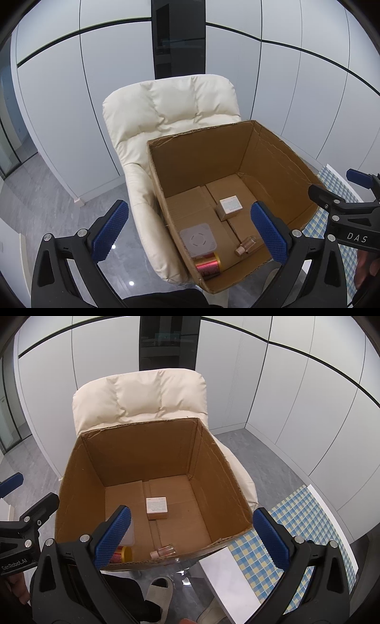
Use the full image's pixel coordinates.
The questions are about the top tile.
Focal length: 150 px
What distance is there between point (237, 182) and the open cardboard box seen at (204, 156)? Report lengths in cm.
About 18.2 centimeters.
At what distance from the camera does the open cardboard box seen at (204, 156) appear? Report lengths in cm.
About 37.5 centimeters.
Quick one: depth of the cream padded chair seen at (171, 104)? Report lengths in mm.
About 482 millimeters.
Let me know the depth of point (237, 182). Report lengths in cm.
About 47.6 centimeters.
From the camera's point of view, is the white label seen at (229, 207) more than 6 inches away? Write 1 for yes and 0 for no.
1
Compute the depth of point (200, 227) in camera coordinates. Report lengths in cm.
About 33.6 centimeters.
